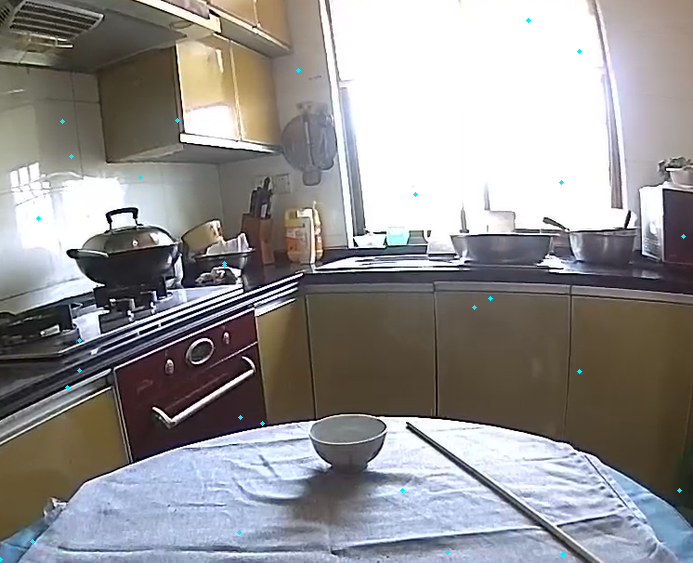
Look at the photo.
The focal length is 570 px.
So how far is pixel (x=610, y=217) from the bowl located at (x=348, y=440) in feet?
approx. 5.1 feet

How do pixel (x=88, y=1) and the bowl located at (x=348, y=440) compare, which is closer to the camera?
the bowl located at (x=348, y=440)

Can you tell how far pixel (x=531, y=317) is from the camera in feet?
approx. 5.5 feet

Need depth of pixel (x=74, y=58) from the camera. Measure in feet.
approx. 5.1 feet

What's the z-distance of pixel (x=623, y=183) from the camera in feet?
approx. 6.8 feet

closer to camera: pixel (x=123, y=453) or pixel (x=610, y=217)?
pixel (x=123, y=453)

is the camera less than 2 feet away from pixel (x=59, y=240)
no

